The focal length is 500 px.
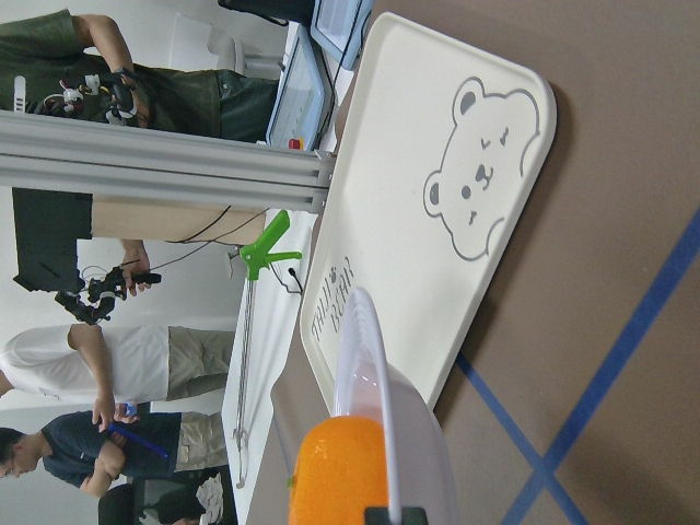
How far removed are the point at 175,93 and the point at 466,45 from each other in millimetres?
1306

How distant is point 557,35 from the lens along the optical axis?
0.944 feet

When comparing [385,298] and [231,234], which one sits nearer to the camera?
[385,298]

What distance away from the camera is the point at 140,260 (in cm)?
150.1

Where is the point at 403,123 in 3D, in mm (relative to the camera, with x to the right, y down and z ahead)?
(46, -121, 443)

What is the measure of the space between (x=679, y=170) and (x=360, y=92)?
340 mm

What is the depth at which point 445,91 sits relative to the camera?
384 mm

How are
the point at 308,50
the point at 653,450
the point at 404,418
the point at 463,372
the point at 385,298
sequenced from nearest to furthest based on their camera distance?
the point at 404,418 → the point at 653,450 → the point at 463,372 → the point at 385,298 → the point at 308,50

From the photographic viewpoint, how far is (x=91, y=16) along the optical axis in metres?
1.281

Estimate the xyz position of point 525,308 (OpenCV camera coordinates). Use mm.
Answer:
(105, 29, 304)

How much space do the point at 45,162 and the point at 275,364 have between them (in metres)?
0.748

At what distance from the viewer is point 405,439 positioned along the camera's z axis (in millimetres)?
181

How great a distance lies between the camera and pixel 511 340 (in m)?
0.313

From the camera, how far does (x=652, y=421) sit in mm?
229

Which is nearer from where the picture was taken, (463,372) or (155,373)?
(463,372)

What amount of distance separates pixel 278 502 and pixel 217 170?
498 millimetres

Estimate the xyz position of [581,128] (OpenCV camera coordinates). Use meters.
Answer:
(0.124, -0.071, 0.270)

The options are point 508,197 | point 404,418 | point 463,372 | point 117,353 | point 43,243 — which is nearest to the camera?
point 404,418

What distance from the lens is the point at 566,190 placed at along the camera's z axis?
0.278 meters

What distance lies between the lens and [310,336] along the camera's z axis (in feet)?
2.054

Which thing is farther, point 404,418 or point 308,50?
point 308,50

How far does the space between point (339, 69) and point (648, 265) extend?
0.711 metres

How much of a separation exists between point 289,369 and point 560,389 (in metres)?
0.484
